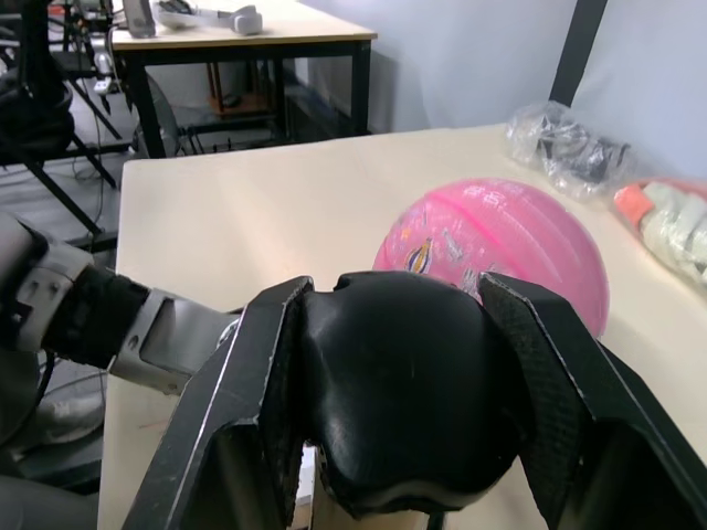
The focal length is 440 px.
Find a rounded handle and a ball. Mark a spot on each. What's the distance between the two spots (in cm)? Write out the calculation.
Rounded handle: pixel (398, 398), depth ≈ 6.8 cm
Ball: pixel (502, 248), depth ≈ 26.3 cm
Difference across the image ≈ 8.8 cm
Depth difference = 26.3 - 6.8 = 19.5 cm
Distance = sqrt(difference across the image^2 + depth difference^2) = sqrt(8.8^2 + 19.5^2) = 21.4 cm
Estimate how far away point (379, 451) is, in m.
0.064
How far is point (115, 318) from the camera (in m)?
0.260
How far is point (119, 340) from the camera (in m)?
0.261
